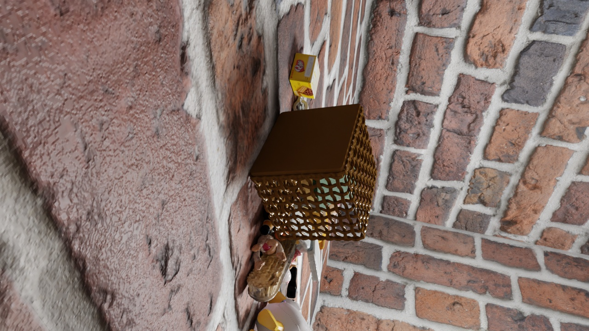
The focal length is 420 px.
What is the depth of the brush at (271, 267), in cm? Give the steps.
Opposite edges: (282, 239), (255, 301)
Actual size across the line of sight ≈ 18.2 cm
Size in pixels = √((282 - 255)² + (301 - 239)²) = 68 px
Distance from the camera = focal length × actual size / size in pixels = 420 × 18.2 / 68 = 112.4 cm
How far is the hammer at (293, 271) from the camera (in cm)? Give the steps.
Opposite edges: (296, 244), (288, 297)
Actual size across the line of sight ≈ 18.6 cm
Size in pixels = √((296 - 288)² + (297 - 244)²) = 54 px
Distance from the camera = focal length × actual size / size in pixels = 420 × 18.6 / 54 = 144.7 cm
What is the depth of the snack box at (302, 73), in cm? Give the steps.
Opposite edges: (305, 54), (305, 97)
Actual size across the line of sight ≈ 12.0 cm
Size in pixels = 97 - 54 = 43 px
Distance from the camera = focal length × actual size / size in pixels = 420 × 12.0 / 43 = 117.2 cm
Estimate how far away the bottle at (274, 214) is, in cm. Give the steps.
Opposite edges: (266, 191), (285, 239)
Actual size across the line of sight ≈ 13.5 cm
Size in pixels = √((285 - 266)² + (239 - 191)²) = 52 px
Distance from the camera = focal length × actual size / size in pixels = 420 × 13.5 / 52 = 109.0 cm
